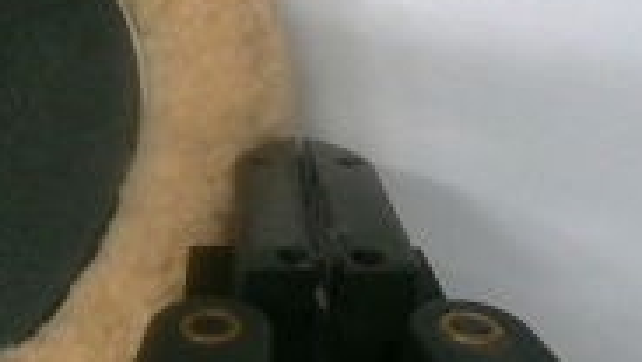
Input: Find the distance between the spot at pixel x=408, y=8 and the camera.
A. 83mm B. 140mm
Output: B. 140mm
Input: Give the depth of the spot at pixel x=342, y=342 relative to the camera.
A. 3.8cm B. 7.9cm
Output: B. 7.9cm
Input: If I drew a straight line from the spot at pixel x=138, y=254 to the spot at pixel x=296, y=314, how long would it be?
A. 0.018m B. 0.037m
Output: B. 0.037m
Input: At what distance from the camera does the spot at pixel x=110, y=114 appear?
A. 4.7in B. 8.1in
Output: A. 4.7in
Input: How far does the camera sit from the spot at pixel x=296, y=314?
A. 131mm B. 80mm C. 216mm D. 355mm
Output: B. 80mm
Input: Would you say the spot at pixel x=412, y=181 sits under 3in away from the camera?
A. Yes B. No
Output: B. No
